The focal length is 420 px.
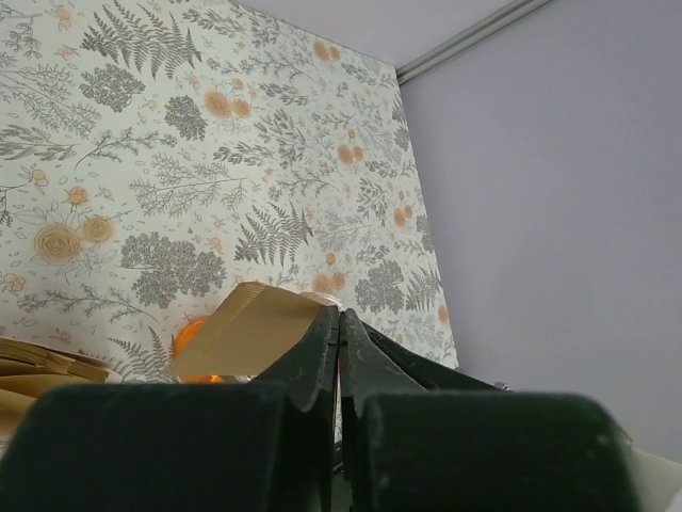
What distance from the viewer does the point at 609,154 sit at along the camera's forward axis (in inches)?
28.85

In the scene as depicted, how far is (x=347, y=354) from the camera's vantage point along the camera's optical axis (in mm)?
97

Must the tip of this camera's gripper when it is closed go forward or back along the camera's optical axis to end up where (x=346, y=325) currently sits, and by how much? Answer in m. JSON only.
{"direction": "back", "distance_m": 0.030}

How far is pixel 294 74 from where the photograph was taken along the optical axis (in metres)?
0.716

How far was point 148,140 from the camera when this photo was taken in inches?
19.87

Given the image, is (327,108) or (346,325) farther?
(327,108)

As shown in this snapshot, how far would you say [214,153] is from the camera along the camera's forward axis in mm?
570

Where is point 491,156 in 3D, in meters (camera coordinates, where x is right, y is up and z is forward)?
(0.314, 0.218, 0.871)

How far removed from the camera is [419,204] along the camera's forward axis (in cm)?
93.6

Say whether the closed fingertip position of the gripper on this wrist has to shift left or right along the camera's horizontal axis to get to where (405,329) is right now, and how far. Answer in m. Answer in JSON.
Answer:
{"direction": "right", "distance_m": 0.125}

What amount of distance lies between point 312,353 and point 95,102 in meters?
0.501

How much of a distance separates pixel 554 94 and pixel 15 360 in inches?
35.01

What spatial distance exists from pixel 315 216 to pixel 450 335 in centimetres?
44.6

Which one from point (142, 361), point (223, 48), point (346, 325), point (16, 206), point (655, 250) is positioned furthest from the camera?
point (655, 250)

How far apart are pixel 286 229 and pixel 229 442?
0.615m

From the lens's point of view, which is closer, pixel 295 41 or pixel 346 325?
pixel 346 325

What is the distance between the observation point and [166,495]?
0.029 metres

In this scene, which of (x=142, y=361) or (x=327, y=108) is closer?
(x=142, y=361)

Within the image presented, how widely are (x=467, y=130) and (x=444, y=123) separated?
0.193ft

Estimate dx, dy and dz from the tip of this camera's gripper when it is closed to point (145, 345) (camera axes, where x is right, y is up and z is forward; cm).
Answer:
(-21.7, -7.5, 31.0)

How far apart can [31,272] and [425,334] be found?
0.678 meters

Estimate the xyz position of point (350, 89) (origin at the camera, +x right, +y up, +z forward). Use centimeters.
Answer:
(1.5, 34.0, 82.5)

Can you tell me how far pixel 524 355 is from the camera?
868 millimetres

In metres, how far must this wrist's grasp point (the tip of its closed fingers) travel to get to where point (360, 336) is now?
0.040

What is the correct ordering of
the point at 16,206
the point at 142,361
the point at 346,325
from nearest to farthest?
the point at 346,325 → the point at 16,206 → the point at 142,361

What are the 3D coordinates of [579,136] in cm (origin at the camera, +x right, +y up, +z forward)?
(43.8, 22.9, 76.1)

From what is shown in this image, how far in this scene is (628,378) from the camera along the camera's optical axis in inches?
29.07
